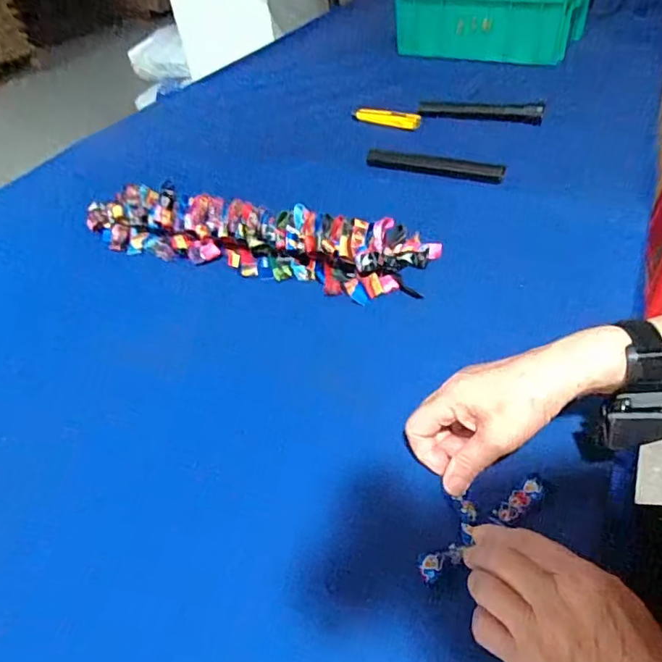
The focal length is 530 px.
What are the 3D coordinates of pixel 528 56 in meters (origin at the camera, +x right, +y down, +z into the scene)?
(0.464, -0.629, 1.274)

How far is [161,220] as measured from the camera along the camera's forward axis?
73.6cm

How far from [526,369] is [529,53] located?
115.0 cm

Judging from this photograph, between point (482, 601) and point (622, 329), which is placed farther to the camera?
point (622, 329)

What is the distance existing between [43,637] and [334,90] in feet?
3.777

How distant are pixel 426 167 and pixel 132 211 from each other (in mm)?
435

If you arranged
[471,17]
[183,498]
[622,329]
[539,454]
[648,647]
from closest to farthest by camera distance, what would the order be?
[648,647] → [622,329] → [539,454] → [183,498] → [471,17]

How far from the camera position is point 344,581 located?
520 millimetres

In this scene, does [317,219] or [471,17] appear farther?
[471,17]

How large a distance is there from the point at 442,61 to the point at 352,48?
0.735ft

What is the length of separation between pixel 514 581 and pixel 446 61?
1.323 metres

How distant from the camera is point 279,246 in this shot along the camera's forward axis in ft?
2.172

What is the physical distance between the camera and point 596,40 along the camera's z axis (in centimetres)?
137.6

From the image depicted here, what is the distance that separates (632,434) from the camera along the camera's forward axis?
0.370 meters

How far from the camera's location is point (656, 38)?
4.595 feet

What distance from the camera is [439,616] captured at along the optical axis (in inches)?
19.06

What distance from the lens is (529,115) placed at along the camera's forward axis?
39.22 inches

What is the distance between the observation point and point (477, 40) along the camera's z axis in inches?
50.85

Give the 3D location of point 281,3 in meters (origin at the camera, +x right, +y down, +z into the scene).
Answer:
(-0.158, -1.100, 1.960)

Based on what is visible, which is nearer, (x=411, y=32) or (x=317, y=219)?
(x=317, y=219)

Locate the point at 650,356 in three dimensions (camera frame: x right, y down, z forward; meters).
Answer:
(0.227, 0.019, 0.359)

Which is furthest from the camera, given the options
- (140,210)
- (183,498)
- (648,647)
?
(140,210)

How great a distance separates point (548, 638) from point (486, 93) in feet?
4.447
